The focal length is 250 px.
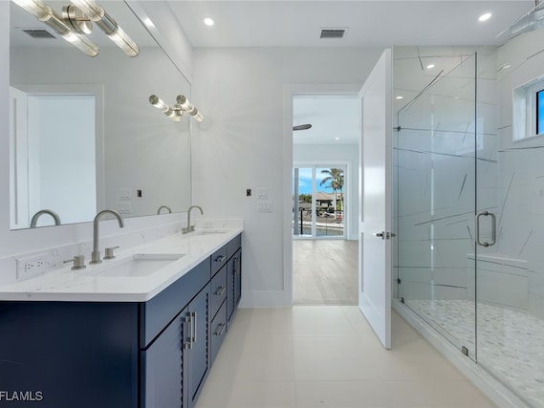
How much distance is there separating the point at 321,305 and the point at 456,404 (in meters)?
1.48

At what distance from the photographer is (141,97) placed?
6.32 ft

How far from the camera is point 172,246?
1.77 metres

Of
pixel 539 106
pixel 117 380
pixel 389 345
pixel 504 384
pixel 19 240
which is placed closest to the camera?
pixel 117 380

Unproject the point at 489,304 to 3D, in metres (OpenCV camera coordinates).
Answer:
(2.01, 0.93, 2.26)

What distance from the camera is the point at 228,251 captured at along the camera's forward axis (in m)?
2.21

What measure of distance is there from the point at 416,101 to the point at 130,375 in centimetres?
327

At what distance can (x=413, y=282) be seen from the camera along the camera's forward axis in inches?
106

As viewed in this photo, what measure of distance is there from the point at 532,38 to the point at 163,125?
3.48 metres

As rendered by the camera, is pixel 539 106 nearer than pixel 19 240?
No

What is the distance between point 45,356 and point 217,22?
2.75m

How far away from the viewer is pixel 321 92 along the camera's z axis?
2763 mm

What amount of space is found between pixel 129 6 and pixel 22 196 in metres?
1.52

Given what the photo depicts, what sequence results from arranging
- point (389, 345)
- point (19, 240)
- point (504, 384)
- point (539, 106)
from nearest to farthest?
point (19, 240) < point (504, 384) < point (389, 345) < point (539, 106)

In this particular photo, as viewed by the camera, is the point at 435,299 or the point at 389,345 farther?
the point at 435,299

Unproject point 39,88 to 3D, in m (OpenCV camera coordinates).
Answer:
(-1.03, -0.51, 1.18)

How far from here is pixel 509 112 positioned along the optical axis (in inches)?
98.4

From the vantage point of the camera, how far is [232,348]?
2028mm

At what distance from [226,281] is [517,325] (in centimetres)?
251

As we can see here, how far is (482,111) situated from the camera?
102 inches

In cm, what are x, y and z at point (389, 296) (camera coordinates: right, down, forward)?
(93, 73, 195)

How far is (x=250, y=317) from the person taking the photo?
8.41 ft

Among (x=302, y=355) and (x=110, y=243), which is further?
(x=302, y=355)
